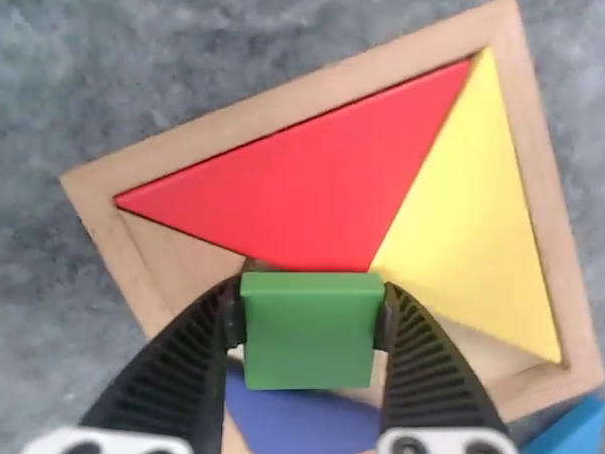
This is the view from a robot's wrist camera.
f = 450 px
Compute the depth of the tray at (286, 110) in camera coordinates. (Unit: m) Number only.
0.11
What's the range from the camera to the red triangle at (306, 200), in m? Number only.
0.12
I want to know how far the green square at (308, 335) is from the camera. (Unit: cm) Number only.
12
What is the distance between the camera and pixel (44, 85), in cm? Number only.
11
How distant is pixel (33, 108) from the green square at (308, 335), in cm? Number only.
9
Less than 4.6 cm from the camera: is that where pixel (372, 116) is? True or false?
False.
